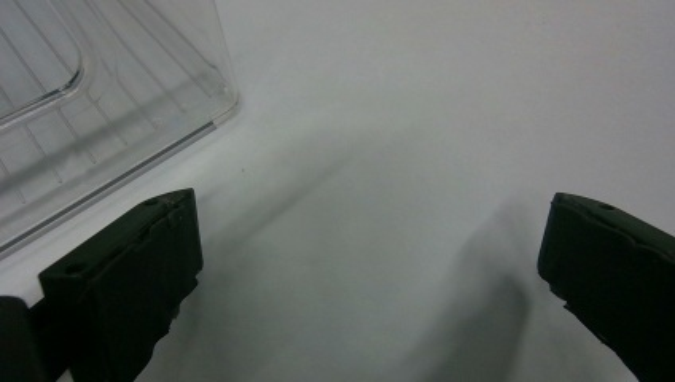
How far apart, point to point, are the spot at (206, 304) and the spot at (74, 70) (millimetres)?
104 millimetres.
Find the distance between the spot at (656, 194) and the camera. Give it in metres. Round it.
0.12 metres.
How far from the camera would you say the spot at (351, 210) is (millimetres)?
110 millimetres.
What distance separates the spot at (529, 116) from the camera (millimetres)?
132 millimetres.
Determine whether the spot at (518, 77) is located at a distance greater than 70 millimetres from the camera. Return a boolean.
True
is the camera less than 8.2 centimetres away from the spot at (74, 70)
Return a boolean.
False
